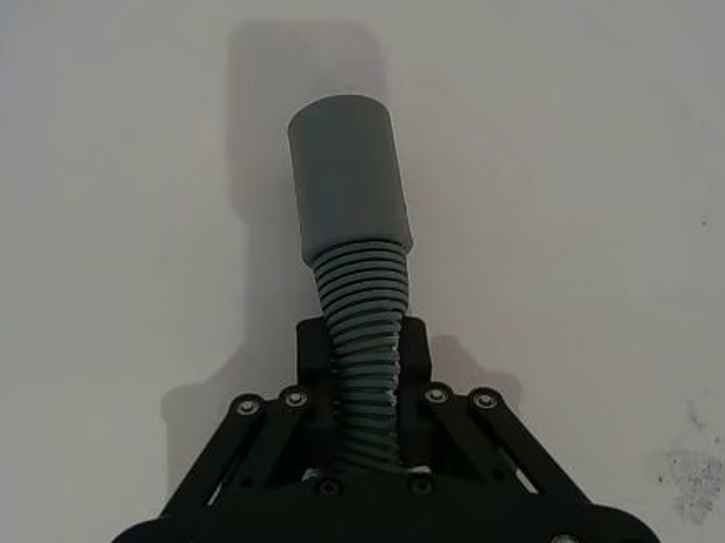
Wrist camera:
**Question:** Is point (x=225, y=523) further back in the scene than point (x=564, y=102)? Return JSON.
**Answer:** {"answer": false}

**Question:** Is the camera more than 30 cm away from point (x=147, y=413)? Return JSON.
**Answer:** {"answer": false}

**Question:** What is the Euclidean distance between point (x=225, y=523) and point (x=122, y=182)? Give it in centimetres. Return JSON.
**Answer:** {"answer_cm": 9.9}

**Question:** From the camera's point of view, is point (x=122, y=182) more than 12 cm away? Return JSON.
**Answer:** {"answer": true}

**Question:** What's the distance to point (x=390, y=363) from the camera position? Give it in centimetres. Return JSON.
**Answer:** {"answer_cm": 15.7}

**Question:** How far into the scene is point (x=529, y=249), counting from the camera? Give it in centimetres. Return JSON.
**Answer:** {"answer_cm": 16.9}

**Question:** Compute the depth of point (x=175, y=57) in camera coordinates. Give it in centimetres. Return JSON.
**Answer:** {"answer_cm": 17.9}

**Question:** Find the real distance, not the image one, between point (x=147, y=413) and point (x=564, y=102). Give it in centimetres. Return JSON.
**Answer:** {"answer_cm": 13.5}

